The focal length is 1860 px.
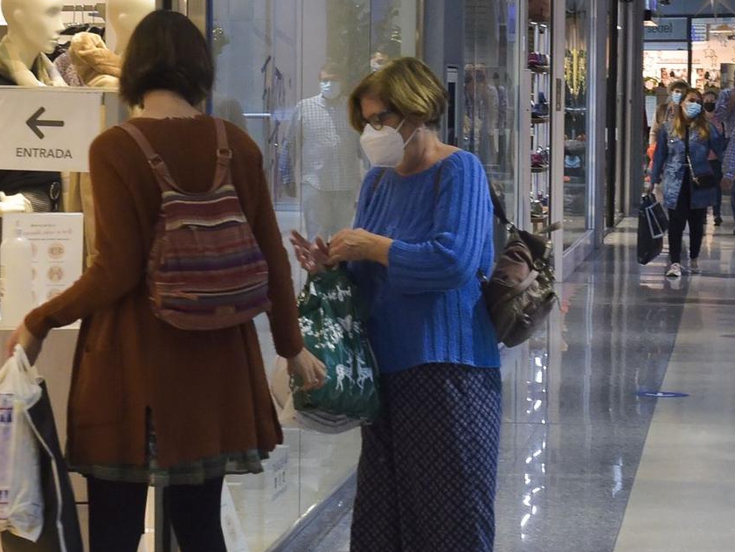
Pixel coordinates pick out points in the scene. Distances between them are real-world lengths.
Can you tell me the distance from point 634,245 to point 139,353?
16.2 metres

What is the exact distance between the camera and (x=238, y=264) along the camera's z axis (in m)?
3.60

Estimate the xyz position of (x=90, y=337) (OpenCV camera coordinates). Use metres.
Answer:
(-0.54, 0.12, 3.60)

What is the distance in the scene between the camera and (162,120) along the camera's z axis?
3.63m

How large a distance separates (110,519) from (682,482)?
345 cm

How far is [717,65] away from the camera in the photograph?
49960mm

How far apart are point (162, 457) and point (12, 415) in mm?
327

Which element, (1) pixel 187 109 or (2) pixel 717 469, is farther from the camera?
(2) pixel 717 469

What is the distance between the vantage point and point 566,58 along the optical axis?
15.6m

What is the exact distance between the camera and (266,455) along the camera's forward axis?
3768 mm

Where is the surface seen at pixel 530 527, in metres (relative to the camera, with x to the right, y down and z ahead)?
(0.51, 0.80, 5.95)

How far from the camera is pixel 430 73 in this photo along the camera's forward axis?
4163 millimetres

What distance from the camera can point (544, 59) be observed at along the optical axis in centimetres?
1295

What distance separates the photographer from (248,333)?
3.70 metres

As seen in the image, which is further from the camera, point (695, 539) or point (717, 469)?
point (717, 469)

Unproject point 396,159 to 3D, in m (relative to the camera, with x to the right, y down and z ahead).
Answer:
(0.06, -0.26, 4.18)

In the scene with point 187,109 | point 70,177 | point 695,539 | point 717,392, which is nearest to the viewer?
point 187,109

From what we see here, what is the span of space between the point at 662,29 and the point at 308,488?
1855 inches

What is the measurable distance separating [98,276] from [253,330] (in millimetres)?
360

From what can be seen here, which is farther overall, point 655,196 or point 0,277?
point 655,196

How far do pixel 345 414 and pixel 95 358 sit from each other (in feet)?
2.30

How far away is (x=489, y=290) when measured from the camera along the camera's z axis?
14.0 ft

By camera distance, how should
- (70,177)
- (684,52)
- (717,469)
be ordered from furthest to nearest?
(684,52) → (717,469) → (70,177)
